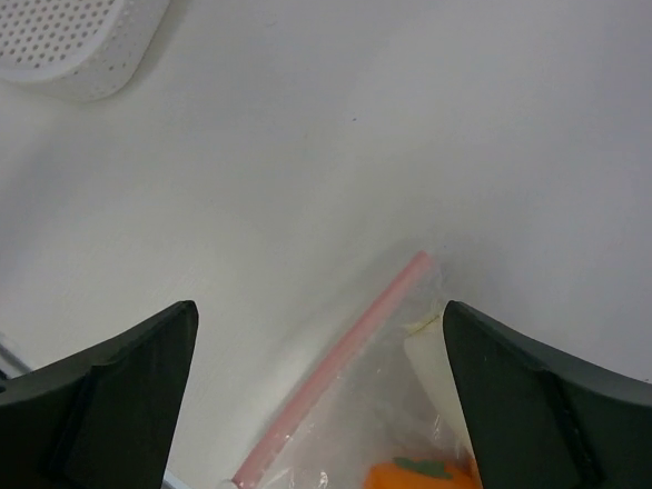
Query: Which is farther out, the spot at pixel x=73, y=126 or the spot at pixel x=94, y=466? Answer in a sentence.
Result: The spot at pixel x=73, y=126 is the more distant one.
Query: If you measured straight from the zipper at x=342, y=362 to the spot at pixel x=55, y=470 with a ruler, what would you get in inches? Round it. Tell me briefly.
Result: Approximately 13 inches.
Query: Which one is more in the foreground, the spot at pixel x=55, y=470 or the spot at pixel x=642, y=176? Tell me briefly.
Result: Going with the spot at pixel x=55, y=470.
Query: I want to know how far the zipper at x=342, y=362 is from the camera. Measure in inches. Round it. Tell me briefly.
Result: 15 inches.
